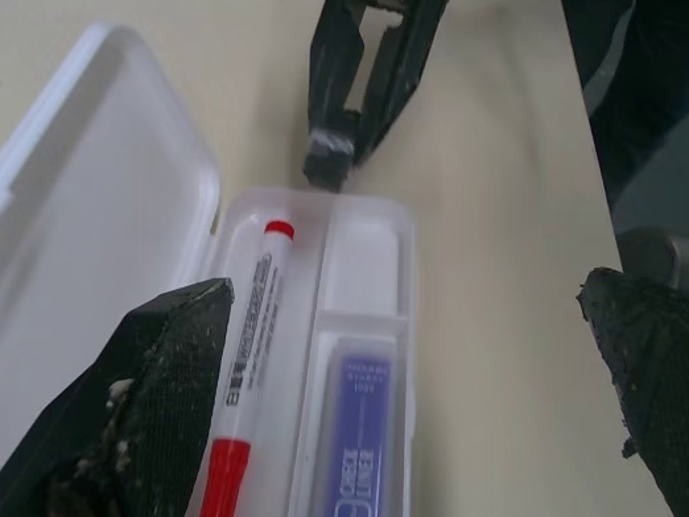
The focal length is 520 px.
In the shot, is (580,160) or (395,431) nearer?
(395,431)

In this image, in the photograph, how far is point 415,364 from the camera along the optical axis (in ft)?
0.70

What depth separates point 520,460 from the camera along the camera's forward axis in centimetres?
19.2

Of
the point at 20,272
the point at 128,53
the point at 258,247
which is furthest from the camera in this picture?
the point at 258,247

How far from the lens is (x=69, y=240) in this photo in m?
0.15

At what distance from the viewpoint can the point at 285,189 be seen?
0.835 feet

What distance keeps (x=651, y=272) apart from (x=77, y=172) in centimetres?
39.2

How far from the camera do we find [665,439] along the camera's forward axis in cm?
7.4

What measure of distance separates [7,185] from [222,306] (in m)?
0.07

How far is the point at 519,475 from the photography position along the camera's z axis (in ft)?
0.62

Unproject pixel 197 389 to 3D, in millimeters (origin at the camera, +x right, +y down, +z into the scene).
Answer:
(-23, 21, 84)

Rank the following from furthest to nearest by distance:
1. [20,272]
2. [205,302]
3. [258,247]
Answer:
[258,247]
[20,272]
[205,302]

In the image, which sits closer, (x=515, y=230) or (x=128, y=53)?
(x=128, y=53)

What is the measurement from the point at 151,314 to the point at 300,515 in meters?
0.13

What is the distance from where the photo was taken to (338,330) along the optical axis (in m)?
0.22

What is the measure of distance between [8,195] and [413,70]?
0.432 ft

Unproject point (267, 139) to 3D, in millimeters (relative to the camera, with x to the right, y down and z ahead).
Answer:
(-41, -65, 284)

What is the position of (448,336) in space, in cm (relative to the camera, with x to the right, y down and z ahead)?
(4.4, 3.3, 22.0)

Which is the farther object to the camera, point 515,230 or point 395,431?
point 515,230

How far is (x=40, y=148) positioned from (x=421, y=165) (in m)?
0.18

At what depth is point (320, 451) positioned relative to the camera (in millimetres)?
186

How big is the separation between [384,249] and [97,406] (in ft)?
0.60

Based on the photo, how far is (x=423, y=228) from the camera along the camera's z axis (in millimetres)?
249
